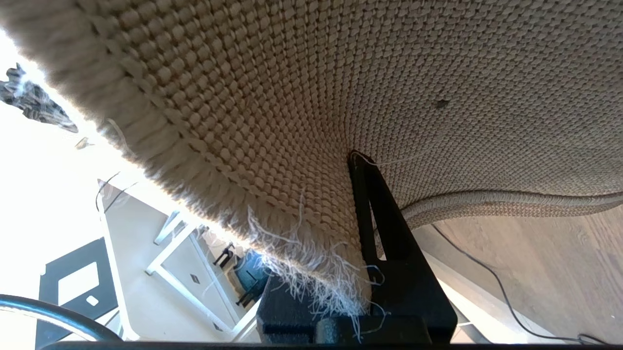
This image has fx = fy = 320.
distance camera to the spot at (525, 322) (m):
1.064
more distant of the spot at (600, 259) / the spot at (572, 284):
spot at (572, 284)
straight-line distance the spot at (214, 303) to the spot at (595, 289) (m):
1.051
closer: the spot at (230, 314) or the spot at (595, 289):
spot at (595, 289)
dist the spot at (600, 259) to the spot at (540, 236) (m):
0.091
Euclidean the spot at (572, 284)–the spot at (525, 322) (m):
0.538
closest to lens, the spot at (540, 236) or the spot at (214, 303):
spot at (540, 236)
